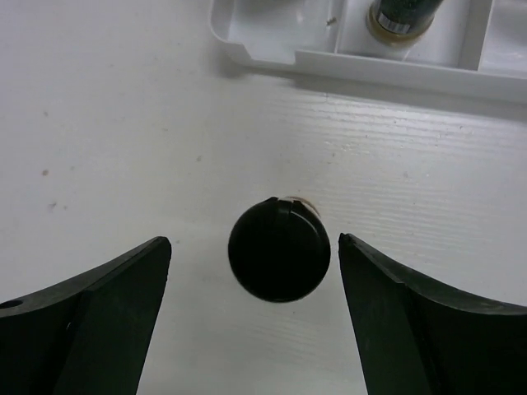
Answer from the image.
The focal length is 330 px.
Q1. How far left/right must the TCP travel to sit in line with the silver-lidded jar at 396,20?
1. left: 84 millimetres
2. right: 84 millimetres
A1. 2. right: 84 millimetres

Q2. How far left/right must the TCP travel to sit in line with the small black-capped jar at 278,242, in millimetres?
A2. Right: 10 millimetres.

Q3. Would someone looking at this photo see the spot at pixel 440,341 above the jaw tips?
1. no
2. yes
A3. 1. no

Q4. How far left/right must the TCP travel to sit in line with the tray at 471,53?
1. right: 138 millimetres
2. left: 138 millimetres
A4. 1. right: 138 millimetres

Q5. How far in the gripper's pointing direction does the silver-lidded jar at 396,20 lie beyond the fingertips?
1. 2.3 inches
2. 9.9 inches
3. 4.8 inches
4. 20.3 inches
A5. 3. 4.8 inches

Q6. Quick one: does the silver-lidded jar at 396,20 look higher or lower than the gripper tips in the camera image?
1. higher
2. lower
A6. 1. higher

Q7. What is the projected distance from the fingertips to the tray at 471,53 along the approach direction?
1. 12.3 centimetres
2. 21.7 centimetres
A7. 1. 12.3 centimetres

